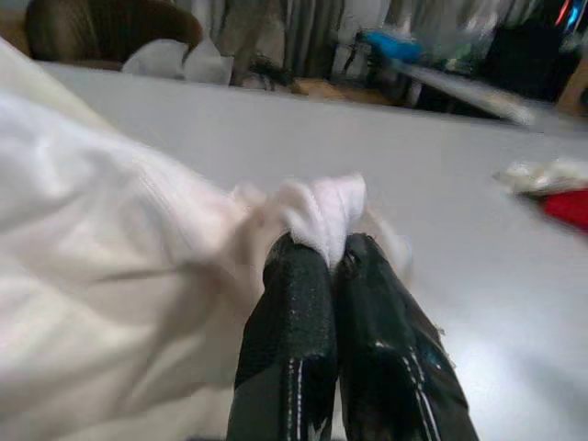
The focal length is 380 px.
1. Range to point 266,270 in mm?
Approximately 77 millimetres.
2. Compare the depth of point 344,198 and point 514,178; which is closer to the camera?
Point 344,198.
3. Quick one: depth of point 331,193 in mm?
Approximately 93 millimetres.
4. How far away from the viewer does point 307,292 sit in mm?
Approximately 68 millimetres.
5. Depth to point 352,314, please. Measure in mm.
Approximately 68 millimetres.
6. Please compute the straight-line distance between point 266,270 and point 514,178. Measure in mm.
Approximately 536 millimetres.
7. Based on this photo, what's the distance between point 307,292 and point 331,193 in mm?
Approximately 33 millimetres.
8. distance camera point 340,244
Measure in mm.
Approximately 83 millimetres.
